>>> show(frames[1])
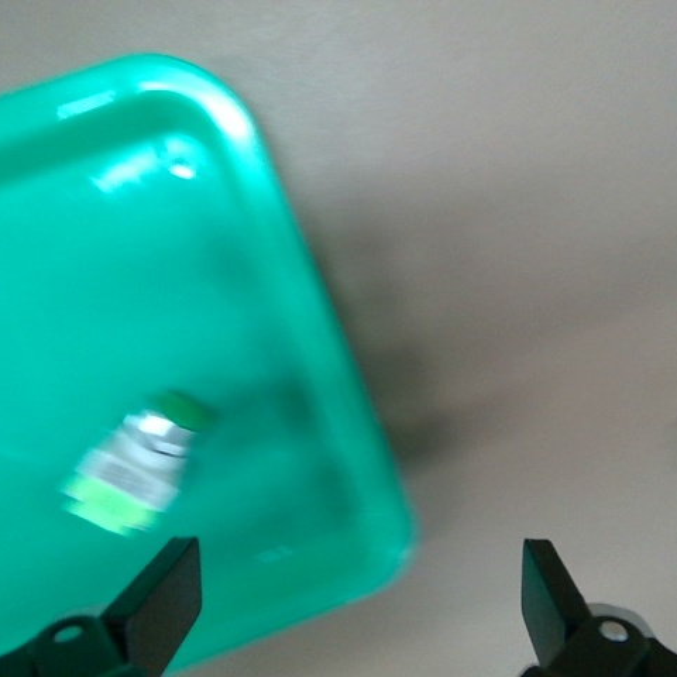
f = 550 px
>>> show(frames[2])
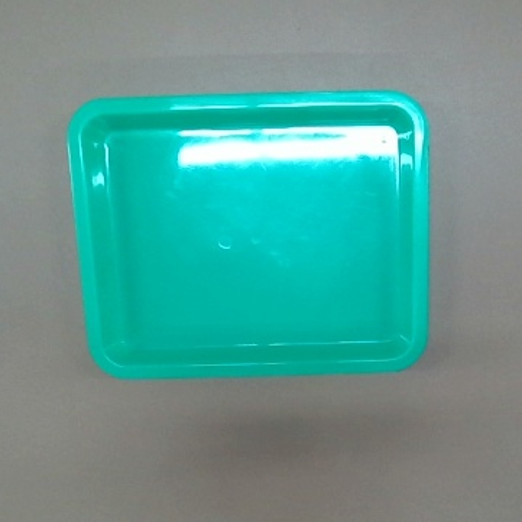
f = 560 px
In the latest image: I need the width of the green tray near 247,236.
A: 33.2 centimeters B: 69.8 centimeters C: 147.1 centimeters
A
